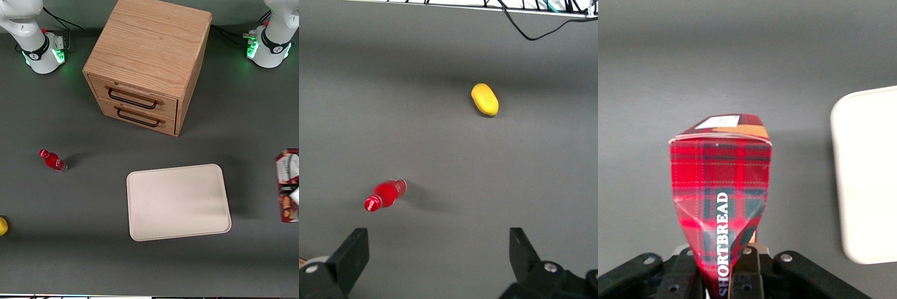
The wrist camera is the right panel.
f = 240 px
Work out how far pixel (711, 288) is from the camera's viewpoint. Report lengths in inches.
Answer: 4 inches
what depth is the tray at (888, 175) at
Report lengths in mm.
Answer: 371 millimetres
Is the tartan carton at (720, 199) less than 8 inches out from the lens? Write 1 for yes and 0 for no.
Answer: 1
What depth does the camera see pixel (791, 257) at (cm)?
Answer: 11 centimetres
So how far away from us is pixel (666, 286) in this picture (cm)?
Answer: 8 centimetres
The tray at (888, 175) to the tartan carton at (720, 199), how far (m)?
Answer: 0.36 metres
